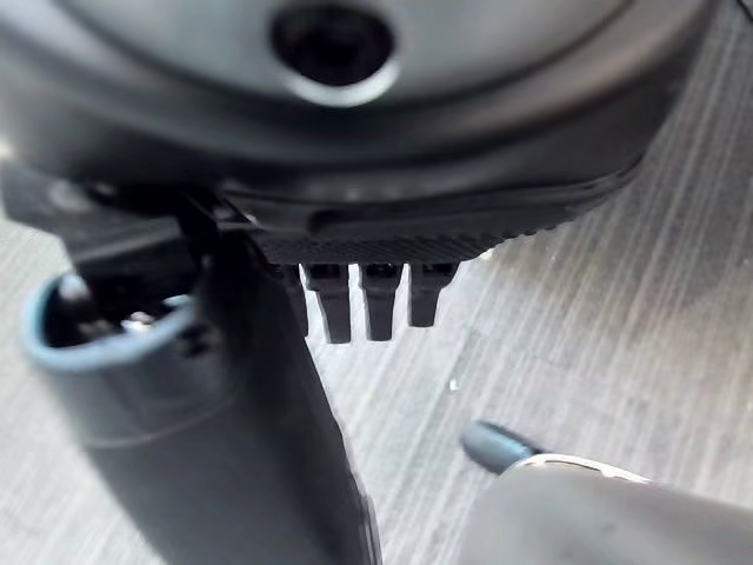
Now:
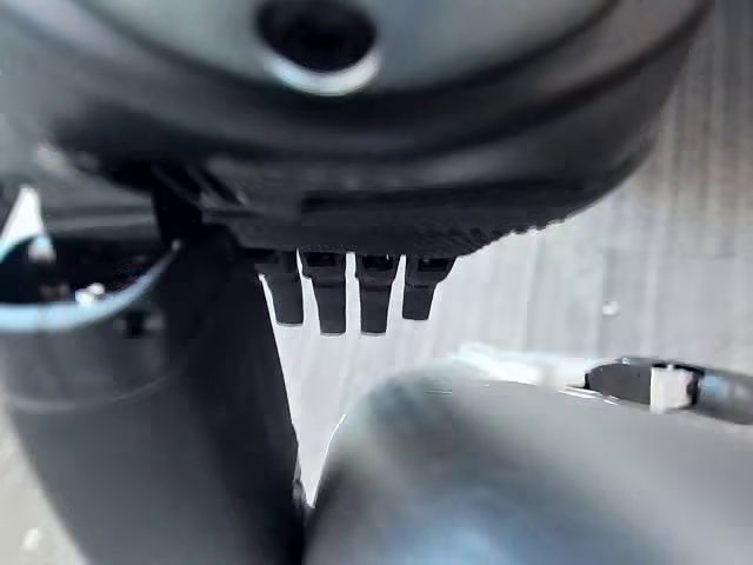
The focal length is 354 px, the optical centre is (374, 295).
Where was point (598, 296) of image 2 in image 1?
[448, 369]
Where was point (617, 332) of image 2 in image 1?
[452, 408]
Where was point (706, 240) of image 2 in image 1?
[555, 346]
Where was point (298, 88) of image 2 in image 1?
moved
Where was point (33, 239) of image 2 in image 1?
moved
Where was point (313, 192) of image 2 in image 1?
on the gripper
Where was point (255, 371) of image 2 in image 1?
on the gripper
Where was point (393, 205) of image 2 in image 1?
on the gripper
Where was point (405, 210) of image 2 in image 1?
on the gripper
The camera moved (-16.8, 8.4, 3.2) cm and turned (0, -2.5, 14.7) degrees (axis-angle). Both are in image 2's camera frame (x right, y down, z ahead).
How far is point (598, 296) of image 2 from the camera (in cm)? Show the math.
In image 1: (448, 369)
Lens distortion: small
Without the rotation = (448, 369) rotated by (0, 2.5, -14.7) degrees = (481, 346)
Parallax in x = 481 - 598 = -117 px
Pixels from centre = 481 - 374 = 107 px
Depth = (focal length × move right - pixels from centre × move ahead) / parallax = (354 × (-16.8) - 107 × 3.2) / (-117) = (-5947.2 - 342.4) / (-117) = -6289.6 / (-117) = 53.8 cm
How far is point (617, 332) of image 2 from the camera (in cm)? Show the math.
In image 1: (452, 408)
Lens distortion: small
Without the rotation = (452, 408) rotated by (0, 2.5, -14.7) degrees = (495, 384)
Parallax in x = 495 - 617 = -122 px
Pixels from centre = 495 - 374 = 121 px
Depth = (focal length × move right - pixels from centre × move ahead) / parallax = (354 × (-16.8) - 121 × 3.2) / (-122) = (-5947.2 - 387.2) / (-122) = -6334.4 / (-122) = 51.9 cm
